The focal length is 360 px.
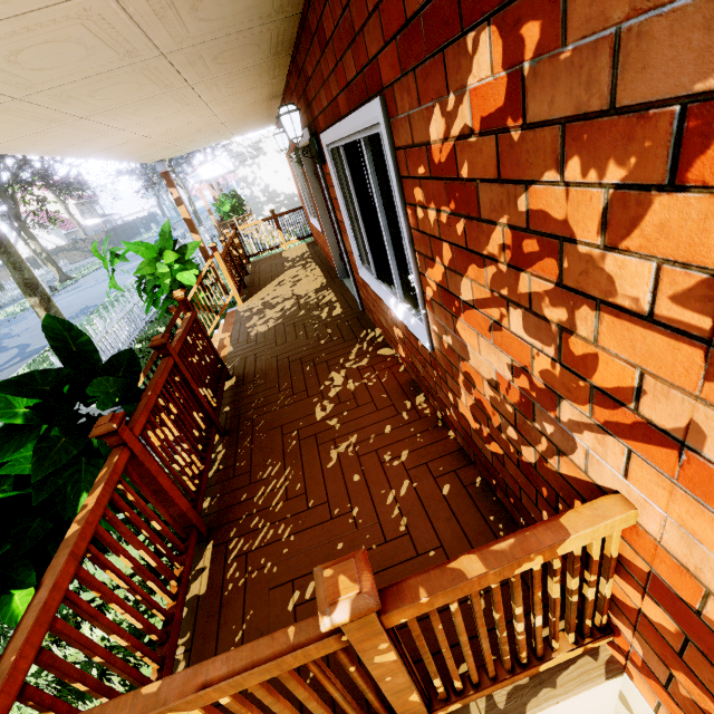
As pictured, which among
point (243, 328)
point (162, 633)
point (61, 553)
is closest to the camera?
point (61, 553)

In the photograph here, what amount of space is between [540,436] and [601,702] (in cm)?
120

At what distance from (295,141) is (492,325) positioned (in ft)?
10.7

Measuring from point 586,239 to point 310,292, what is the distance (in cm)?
563

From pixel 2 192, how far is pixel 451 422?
114 ft

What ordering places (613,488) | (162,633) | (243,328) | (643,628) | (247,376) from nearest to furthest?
1. (613,488)
2. (643,628)
3. (162,633)
4. (247,376)
5. (243,328)

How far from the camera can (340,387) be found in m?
3.52

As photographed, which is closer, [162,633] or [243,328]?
[162,633]

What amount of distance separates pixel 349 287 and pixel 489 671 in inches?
204

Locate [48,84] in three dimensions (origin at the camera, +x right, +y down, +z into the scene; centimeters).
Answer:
(-199, -176, 231)

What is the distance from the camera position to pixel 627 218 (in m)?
0.70

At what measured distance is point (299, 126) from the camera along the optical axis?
3574 millimetres

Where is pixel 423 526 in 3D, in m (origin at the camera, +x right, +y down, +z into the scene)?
(0.39, 0.99, 2.09)

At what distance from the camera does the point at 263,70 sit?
143 inches

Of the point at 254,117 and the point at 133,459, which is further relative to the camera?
the point at 254,117

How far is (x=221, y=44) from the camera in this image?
2578mm

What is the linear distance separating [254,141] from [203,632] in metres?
17.6

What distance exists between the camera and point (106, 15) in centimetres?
175

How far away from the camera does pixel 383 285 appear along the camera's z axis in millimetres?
3209

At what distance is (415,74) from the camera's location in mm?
1289

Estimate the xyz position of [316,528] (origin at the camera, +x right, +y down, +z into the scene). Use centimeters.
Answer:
(-26, 109, 228)

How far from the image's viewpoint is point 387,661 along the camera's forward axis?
1014 mm

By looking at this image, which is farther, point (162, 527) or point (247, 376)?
point (247, 376)
